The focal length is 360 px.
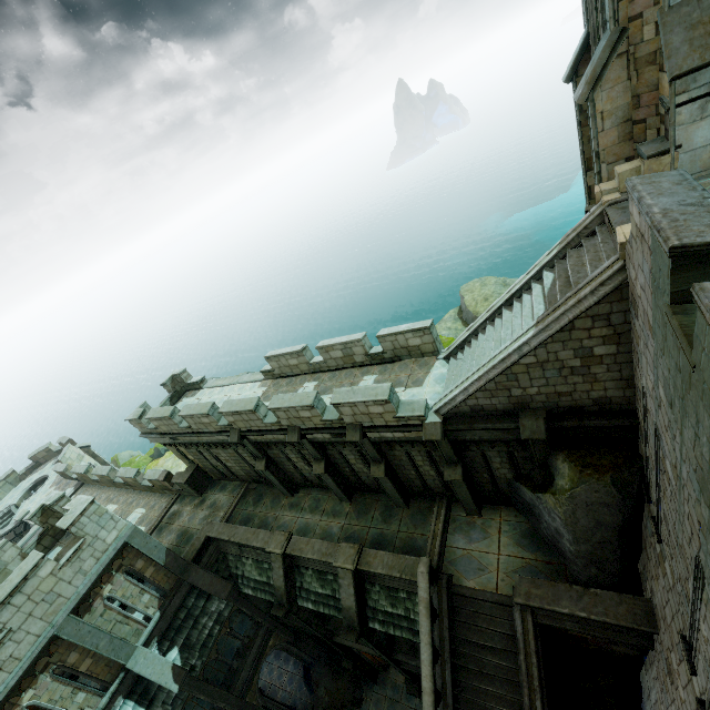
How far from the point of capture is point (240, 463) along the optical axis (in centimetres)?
1880

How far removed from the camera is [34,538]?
48.1 ft

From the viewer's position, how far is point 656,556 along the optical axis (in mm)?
8273

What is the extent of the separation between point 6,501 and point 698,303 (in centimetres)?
4893

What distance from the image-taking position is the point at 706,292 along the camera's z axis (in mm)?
3105

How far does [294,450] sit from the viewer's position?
15812 millimetres

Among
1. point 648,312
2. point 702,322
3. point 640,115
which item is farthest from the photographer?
point 640,115

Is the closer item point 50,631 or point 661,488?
point 661,488

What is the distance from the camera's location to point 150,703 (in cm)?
1387

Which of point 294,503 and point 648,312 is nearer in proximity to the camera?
point 648,312

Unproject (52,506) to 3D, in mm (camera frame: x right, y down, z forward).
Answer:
(-12620, 6322, 14820)

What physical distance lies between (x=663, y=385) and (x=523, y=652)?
31.5 feet

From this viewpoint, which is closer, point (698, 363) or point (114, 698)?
point (698, 363)

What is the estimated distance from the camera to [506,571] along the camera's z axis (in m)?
11.5

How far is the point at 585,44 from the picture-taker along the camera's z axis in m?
10.8

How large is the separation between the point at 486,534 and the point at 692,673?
21.6 ft

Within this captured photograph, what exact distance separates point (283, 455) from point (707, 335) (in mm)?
15568

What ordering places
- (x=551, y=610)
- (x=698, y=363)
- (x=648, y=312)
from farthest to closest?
(x=551, y=610) > (x=648, y=312) > (x=698, y=363)

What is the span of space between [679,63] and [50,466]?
49.1m

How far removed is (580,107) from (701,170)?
5.82m

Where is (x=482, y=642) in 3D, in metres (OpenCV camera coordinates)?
(3.90, 8.84, 10.90)

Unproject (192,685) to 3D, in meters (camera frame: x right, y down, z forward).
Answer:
(-6.66, 13.52, 14.54)

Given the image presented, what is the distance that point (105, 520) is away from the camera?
14.0 metres
